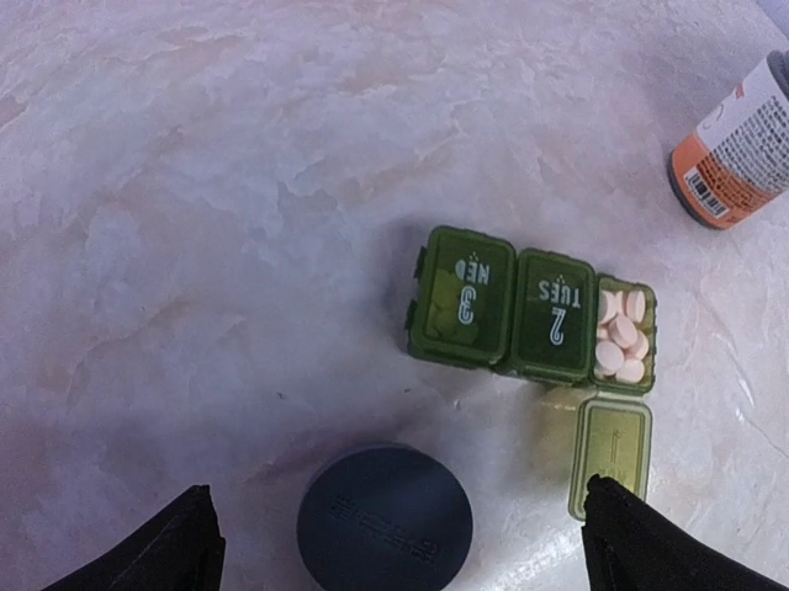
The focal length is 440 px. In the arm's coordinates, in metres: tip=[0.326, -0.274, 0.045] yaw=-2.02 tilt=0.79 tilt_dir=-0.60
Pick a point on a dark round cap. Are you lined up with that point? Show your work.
Dark round cap: pixel (386, 516)
Spot straight below the gripper: (390, 499)
Offset right in the picture ≈ -0.001 m
Offset up in the picture ≈ -0.004 m
Picture right, in the arm's axes = (cos(yaw), sin(yaw)) = (cos(-2.02), sin(-2.02)) = (-0.434, -0.901)
Picture up, in the arm's axes = (-sin(yaw), cos(yaw)) = (0.901, -0.434)
Move = offset right × picture right + offset up × picture up = -0.001 × (-0.434, -0.901) + (-0.004) × (0.901, -0.434) = (-0.003, 0.003) m
New position = tip + move = (0.326, -0.274) + (-0.003, 0.003) = (0.323, -0.271) m
Distance to move = √((-0.003)² + 0.003²) = 0.004 m
Lined up (within 0.02 m)? 0.004 < 0.02, so yes
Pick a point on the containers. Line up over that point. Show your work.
Containers: pixel (512, 309)
Spot straight below the gripper: (390, 499)
Offset right in the picture ≈ 0.038 m
Offset up in the picture ≈ 0.055 m
Picture right, in the arm's axes = (cos(yaw), sin(yaw)) = (cos(-2.02), sin(-2.02)) = (-0.434, -0.901)
Picture up, in the arm's axes = (-sin(yaw), cos(yaw)) = (0.901, -0.434)
Move = offset right × picture right + offset up × picture up = 0.038 × (-0.434, -0.901) + 0.055 × (0.901, -0.434) = (0.033, -0.058) m
New position = tip + move = (0.326, -0.274) + (0.033, -0.058) = (0.359, -0.332) m
Distance to move = √(0.033² + (-0.058)²) = 0.067 m
Lined up before moving (within 0.02 m)? 0.067 ≥ 0.02, so no
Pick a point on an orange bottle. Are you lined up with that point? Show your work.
Orange bottle: pixel (737, 148)
Spot straight below the gripper: (390, 499)
Offset right in the picture ≈ 0.149 m
Offset up in the picture ≈ 0.121 m
Picture right, in the arm's axes = (cos(yaw), sin(yaw)) = (cos(-2.02), sin(-2.02)) = (-0.434, -0.901)
Picture up, in the arm's axes = (-sin(yaw), cos(yaw)) = (0.901, -0.434)
Move = offset right × picture right + offset up × picture up = 0.149 × (-0.434, -0.901) + 0.121 × (0.901, -0.434) = (0.044, -0.187) m
New position = tip + move = (0.326, -0.274) + (0.044, -0.187) = (0.370, -0.461) m
Distance to move = √(0.044² + (-0.187)²) = 0.192 m
Lined up (within 0.02 m)? 0.192 ≥ 0.02, so no
